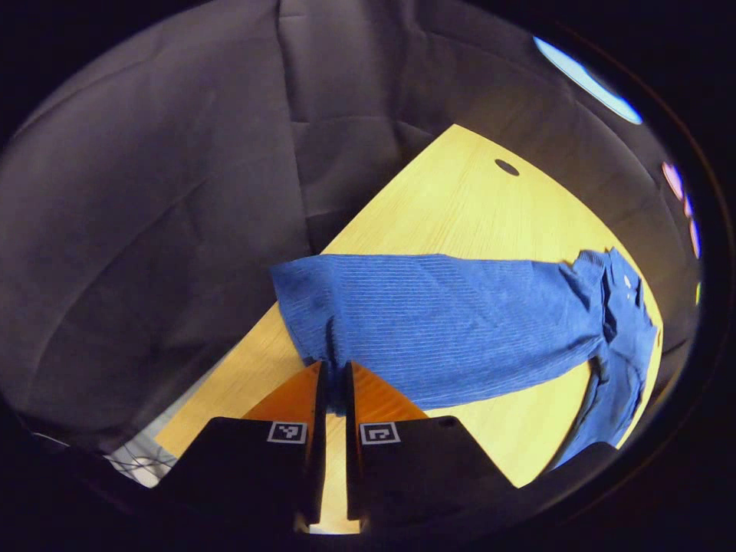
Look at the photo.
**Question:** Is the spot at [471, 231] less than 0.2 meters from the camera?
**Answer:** no

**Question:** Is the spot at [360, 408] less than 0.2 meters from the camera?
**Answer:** yes

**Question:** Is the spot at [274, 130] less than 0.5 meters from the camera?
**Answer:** yes

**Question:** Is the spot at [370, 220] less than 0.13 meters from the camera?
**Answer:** no

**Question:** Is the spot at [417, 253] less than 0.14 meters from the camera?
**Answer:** no

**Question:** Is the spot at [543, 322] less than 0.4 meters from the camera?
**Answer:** yes

